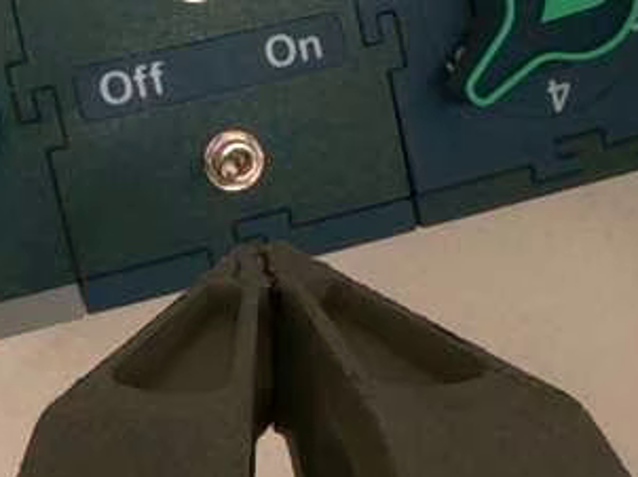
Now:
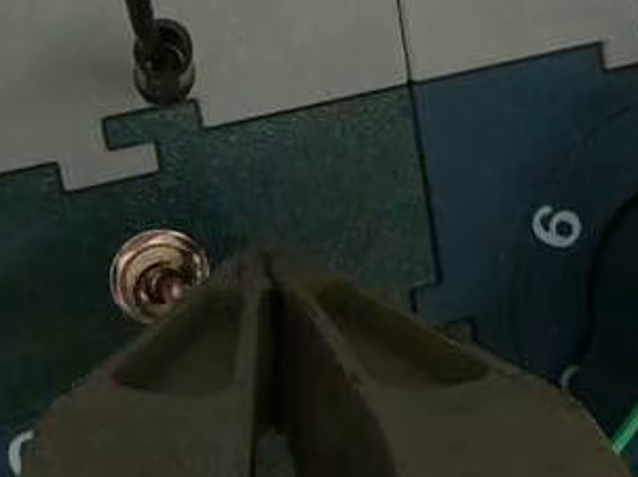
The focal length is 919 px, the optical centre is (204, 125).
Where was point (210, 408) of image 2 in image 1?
on the gripper
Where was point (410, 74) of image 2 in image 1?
out of view
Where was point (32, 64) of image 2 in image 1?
out of view
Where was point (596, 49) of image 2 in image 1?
out of view
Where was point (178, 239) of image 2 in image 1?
out of view
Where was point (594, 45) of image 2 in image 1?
out of view
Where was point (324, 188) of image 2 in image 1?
out of view
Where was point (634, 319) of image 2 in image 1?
out of view
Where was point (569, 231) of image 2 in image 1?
out of view
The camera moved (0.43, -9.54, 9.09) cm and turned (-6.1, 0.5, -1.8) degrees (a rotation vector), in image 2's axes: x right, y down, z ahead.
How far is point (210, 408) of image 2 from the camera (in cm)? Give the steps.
Same point in image 1: it moves with the camera, so can't triangulate
Depth ≈ 8.5 cm
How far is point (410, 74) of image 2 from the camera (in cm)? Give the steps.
Same point in image 1: out of view, so can't triangulate
Depth ≈ 16.0 cm
